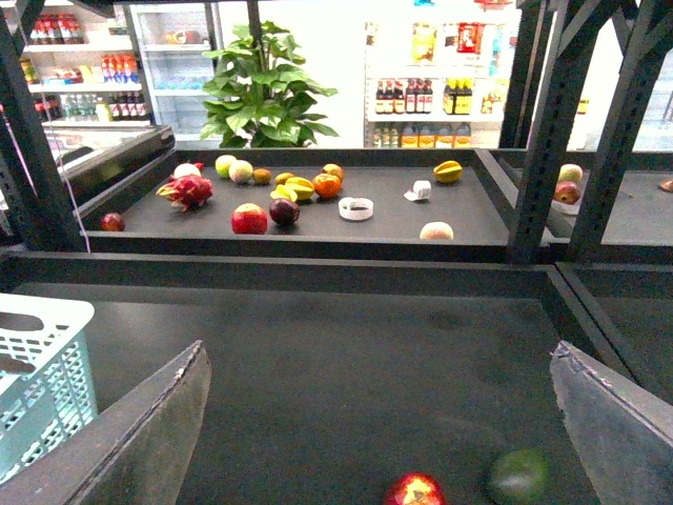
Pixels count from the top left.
Operator: What depth does the camera see the green fruit located at (518, 477) at (m)? It may not be in the frame, in which case answer NOT_FOUND.
Robot: 0.473
